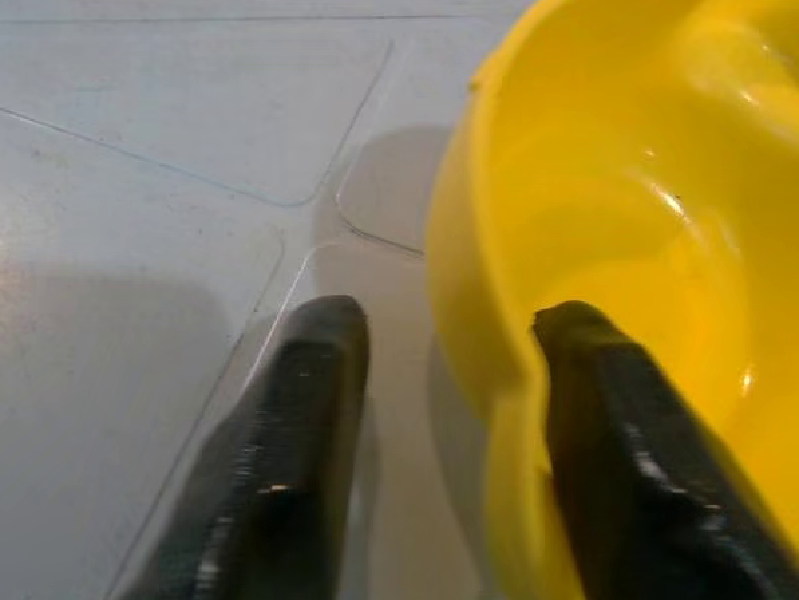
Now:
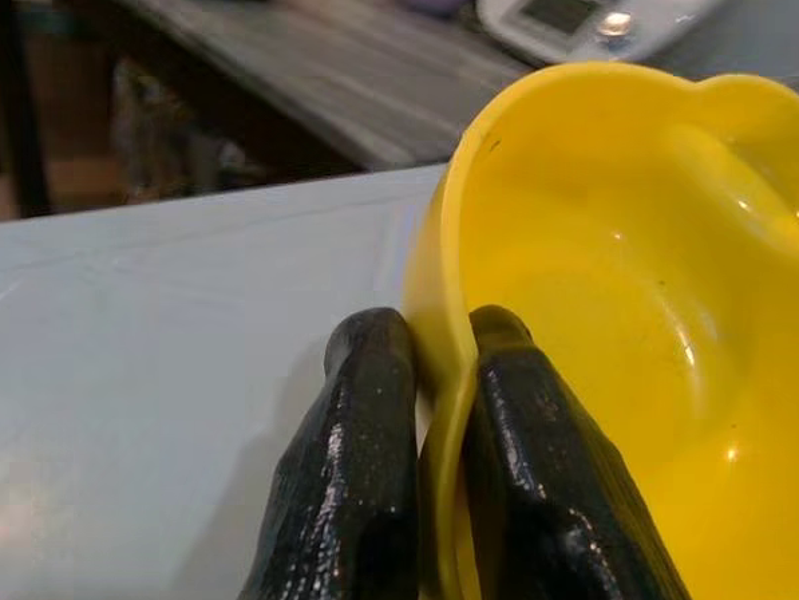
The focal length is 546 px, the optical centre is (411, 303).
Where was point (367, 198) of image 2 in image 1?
[358, 8]
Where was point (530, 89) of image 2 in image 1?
moved
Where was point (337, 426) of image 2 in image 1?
on the gripper
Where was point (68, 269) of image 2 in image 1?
out of view
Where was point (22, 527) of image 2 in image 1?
out of view
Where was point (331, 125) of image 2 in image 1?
out of view
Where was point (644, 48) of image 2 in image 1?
out of view
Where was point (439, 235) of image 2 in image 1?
moved
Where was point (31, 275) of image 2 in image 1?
out of view
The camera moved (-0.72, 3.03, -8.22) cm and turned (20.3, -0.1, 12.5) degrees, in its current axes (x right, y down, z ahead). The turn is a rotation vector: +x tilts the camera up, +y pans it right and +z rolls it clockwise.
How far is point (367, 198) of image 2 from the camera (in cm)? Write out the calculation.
Match in image 1: (358, 8)
Lens distortion: small
Without the rotation = (358, 8) rotated by (-20.3, 0.1, -12.5) degrees = (328, 240)
Parallax in y = 240 - 198 = 42 px
Pixels from centre = 240 - 303 = -63 px
Depth = (focal length · move down - pixels from centre · move ahead) / parallax = (546 · 3.03 - (-63) · (-8.22)) / 42 = (1654.38 - 517.86) / 42 = 1136.52 / 42 = 27.1 cm
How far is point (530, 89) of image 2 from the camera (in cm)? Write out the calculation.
Match in image 1: it moved, so can't triangulate
Depth ≈ 9.2 cm
